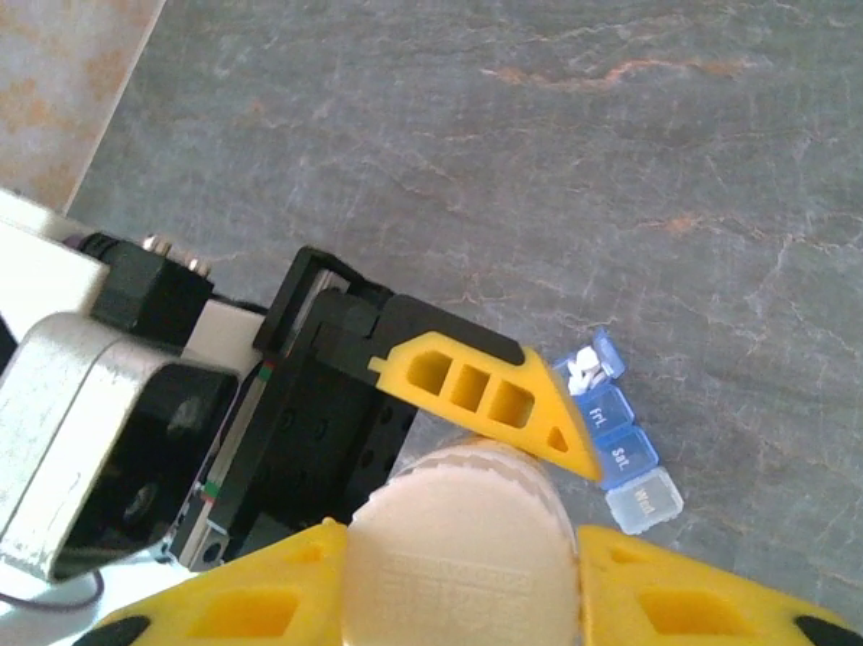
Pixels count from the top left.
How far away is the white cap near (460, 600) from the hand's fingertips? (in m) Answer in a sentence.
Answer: The Euclidean distance from the gripper fingertips to the white cap near (460, 600) is 0.008m.
